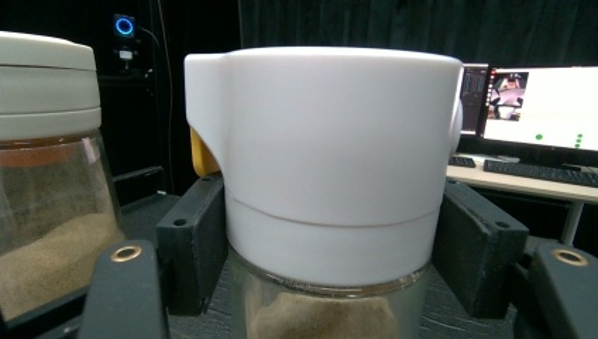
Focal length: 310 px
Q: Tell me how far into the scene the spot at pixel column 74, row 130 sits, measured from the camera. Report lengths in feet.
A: 0.4
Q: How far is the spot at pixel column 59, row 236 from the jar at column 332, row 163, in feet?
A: 0.4
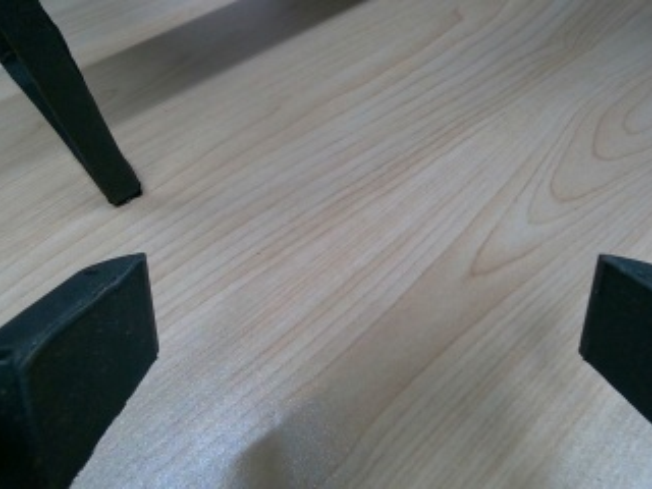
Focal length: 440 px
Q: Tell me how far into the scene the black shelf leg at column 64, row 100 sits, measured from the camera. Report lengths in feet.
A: 0.3
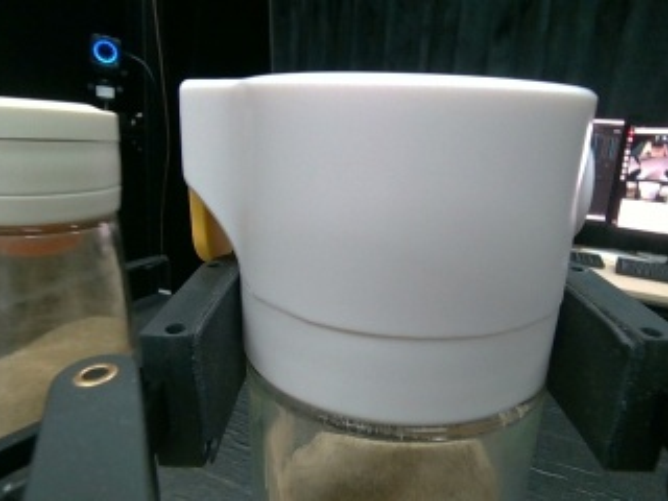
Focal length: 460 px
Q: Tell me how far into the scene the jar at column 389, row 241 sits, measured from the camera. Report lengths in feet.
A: 0.2
